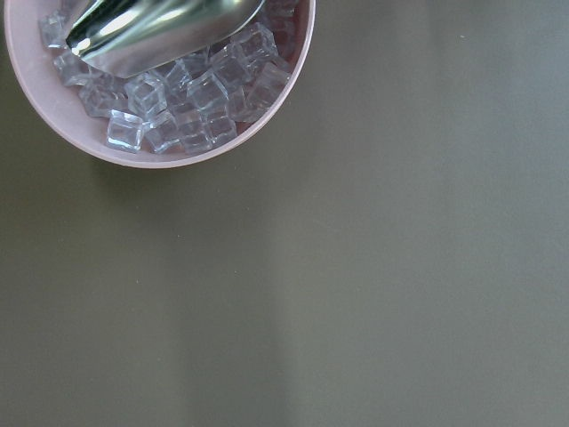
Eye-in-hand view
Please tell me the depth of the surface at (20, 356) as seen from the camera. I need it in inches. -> 14.4
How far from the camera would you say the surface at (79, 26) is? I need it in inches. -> 10.5
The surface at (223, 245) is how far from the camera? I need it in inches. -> 13.7
